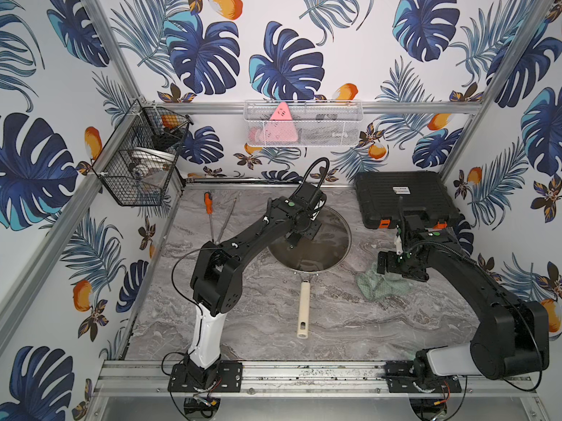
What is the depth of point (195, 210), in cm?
115.4
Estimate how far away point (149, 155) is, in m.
0.804
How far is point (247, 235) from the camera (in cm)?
57.3
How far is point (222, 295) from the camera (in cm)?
51.5
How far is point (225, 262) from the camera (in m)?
0.550
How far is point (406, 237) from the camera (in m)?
0.711
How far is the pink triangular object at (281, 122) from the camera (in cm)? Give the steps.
Endpoints: (281, 102), (281, 142)
True span ≈ 13.1 cm
Apparent span = 142 - 102 = 40 px
Focal length ≈ 270 px
Depth = focal length × true span / apparent span = 270 × 13.1 / 40 = 88.4 cm
